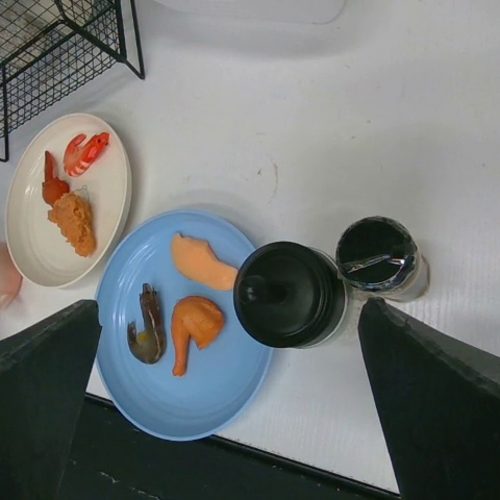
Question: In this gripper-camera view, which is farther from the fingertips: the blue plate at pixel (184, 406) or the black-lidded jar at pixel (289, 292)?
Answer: The blue plate

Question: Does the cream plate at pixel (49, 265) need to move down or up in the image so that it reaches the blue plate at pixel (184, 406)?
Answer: Down

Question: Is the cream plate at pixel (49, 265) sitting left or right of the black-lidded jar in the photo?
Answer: Left

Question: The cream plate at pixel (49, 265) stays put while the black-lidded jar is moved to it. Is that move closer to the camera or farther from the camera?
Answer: Farther

